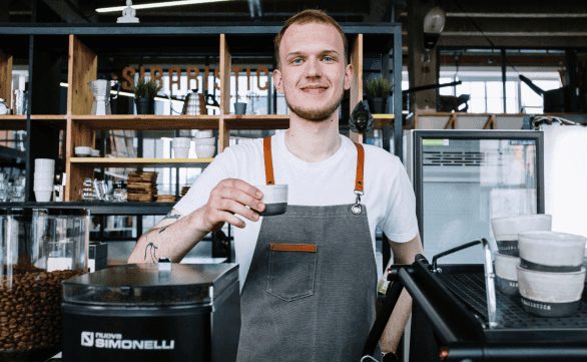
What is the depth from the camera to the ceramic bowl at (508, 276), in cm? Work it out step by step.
Edges: (507, 255), (505, 294)
Physical span parallel to the image plane ~ 5.7 cm
Apparent span = sqrt((507 - 505)**2 + (294 - 255)**2) = 39 px
Focal length ~ 420 px
Distance from the camera = focal length * physical span / apparent span = 420 * 5.7 / 39 = 61.4 cm
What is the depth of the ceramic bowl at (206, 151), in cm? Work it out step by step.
Edges: (195, 151), (215, 151)
Physical span parallel to the image plane ~ 14.4 cm
Apparent span = 215 - 195 = 20 px
Distance from the camera = focal length * physical span / apparent span = 420 * 14.4 / 20 = 302.4 cm
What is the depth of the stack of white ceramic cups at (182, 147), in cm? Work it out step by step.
Edges: (181, 137), (181, 158)
Physical span parallel to the image plane ~ 16.1 cm
Apparent span = 158 - 137 = 21 px
Distance from the camera = focal length * physical span / apparent span = 420 * 16.1 / 21 = 322.0 cm
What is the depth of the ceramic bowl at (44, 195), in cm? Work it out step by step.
Edges: (35, 195), (51, 195)
Physical span parallel to the image plane ~ 12.2 cm
Apparent span = 51 - 35 = 16 px
Distance from the camera = focal length * physical span / apparent span = 420 * 12.2 / 16 = 320.2 cm
